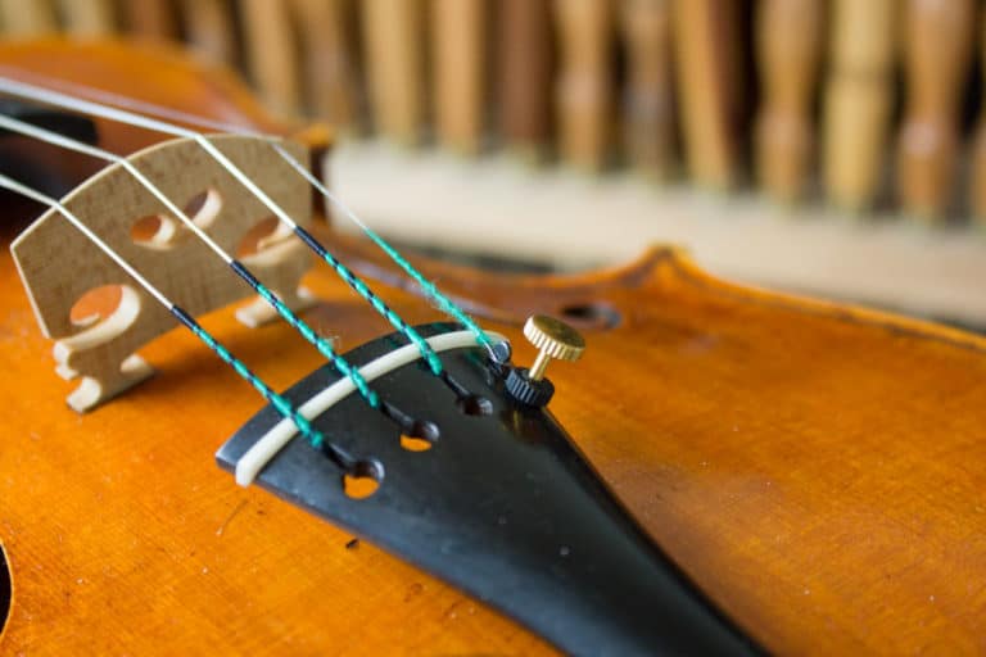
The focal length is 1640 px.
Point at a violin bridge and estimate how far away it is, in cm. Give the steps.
Pixel: (159, 255)
Endpoints: (41, 327), (306, 161)
Span in the image = sqrt((306 - 41)^2 + (327 - 161)^2) = 313 px
Real span: about 4.3 cm
Depth = focal length * real span / span in the image = 1640 * 4.3 / 313 = 22.5 cm
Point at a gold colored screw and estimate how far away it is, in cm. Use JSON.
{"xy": [551, 343], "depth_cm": 19.6}
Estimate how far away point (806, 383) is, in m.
0.232
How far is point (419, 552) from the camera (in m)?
0.182
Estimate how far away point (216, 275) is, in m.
0.235
